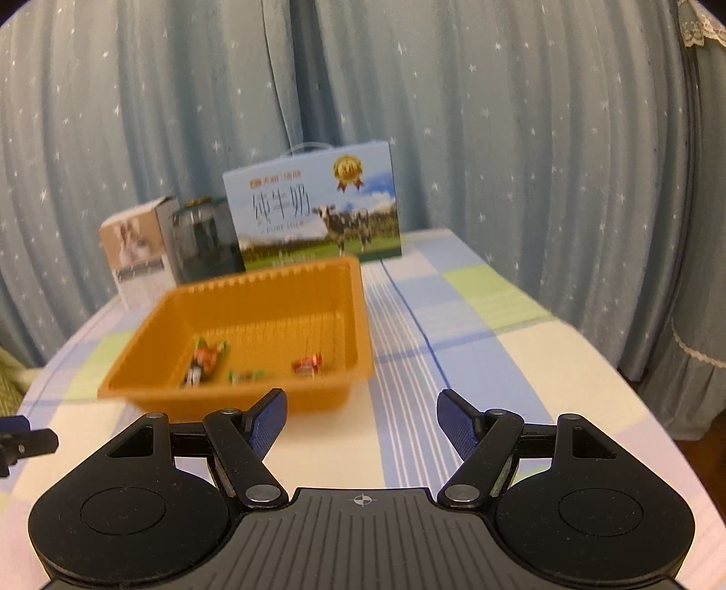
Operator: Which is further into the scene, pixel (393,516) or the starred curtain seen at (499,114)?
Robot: the starred curtain seen at (499,114)
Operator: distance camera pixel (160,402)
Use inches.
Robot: 10 in
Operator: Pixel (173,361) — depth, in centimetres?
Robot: 38 cm
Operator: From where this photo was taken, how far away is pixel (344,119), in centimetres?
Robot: 61 cm
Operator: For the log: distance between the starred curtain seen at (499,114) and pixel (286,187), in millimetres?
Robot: 520 mm
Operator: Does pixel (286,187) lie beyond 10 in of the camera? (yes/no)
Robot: yes
